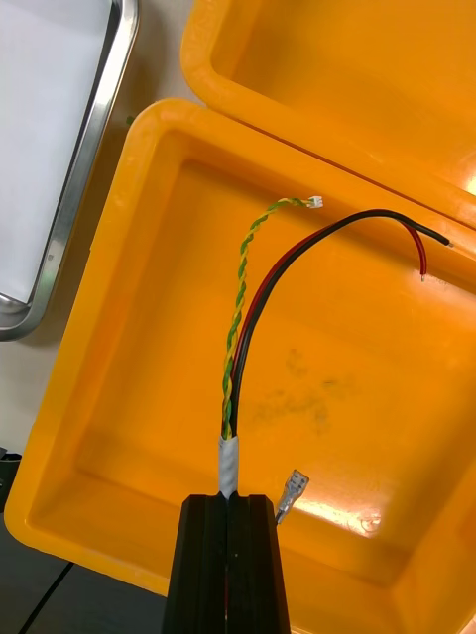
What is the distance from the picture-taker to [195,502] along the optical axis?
0.097m

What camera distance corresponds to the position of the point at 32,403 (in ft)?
1.043

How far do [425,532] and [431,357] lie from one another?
0.159 m

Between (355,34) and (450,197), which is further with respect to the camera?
(355,34)

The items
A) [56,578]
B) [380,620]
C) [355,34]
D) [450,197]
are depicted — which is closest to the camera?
[450,197]

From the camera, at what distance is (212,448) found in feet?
1.047

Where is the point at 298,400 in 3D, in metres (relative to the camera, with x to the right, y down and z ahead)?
(0.054, 0.066, 0.307)

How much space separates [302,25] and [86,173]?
0.548ft

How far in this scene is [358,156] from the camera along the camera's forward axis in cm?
20.3

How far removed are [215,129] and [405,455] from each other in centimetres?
28.2

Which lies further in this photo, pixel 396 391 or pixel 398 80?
pixel 396 391

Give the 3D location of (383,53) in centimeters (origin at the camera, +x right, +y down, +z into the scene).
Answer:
(9.9, -16.9, 24.8)

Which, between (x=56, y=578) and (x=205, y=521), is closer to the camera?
(x=205, y=521)

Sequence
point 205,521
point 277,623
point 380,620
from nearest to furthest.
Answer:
point 277,623 < point 205,521 < point 380,620

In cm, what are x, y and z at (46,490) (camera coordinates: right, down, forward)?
(-13.2, 12.6, 28.0)

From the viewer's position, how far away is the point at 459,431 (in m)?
0.309

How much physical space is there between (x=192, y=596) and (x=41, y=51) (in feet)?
1.023

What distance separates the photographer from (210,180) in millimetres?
271

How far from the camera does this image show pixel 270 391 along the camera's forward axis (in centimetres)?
30.6

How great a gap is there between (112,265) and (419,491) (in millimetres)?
303

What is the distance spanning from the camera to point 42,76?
0.841 feet

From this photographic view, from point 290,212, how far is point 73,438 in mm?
238

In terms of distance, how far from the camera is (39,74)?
25.6cm
